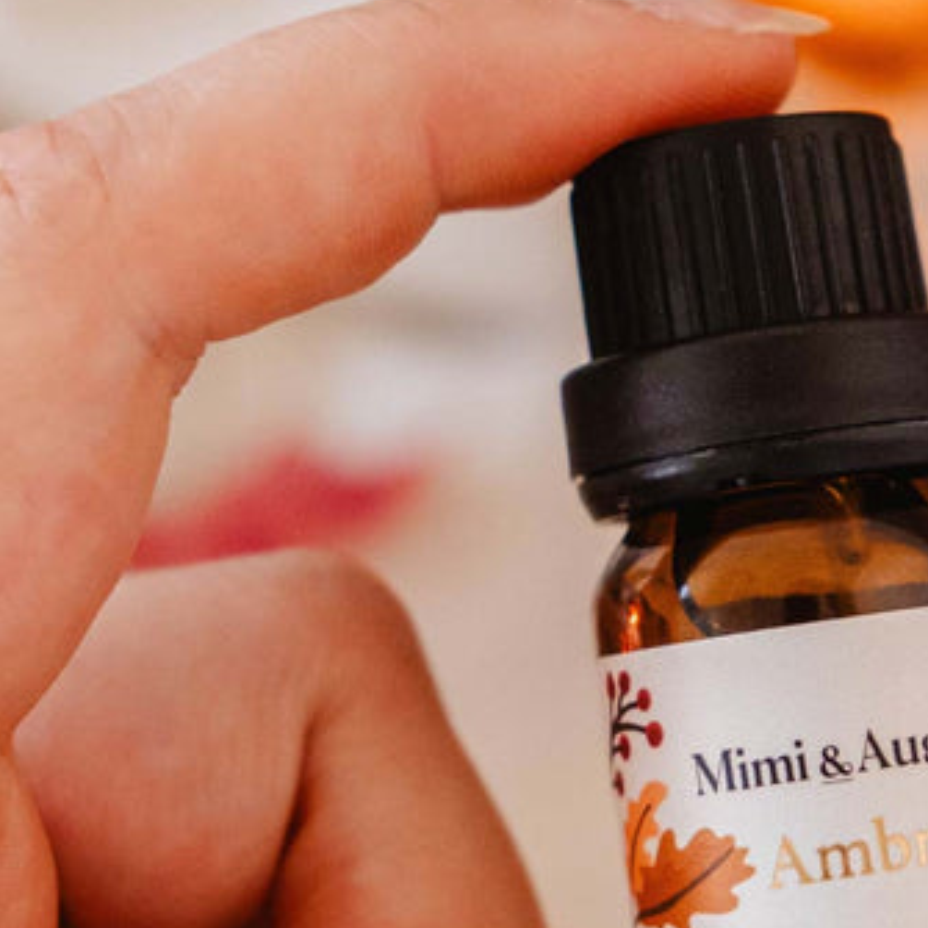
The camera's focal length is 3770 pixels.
distance camera the amber glass bottle
233 mm

Is the spot at <741, 873> at a shallower depth than the spot at <533, 685>?
yes

Camera distance of the black plastic cap at <757, 314>?
247 mm

What's the z-distance of the spot at <306, 779> from the camera?
277 mm

How far away does the spot at <926, 461> sit from the point where this was shot?
248 mm

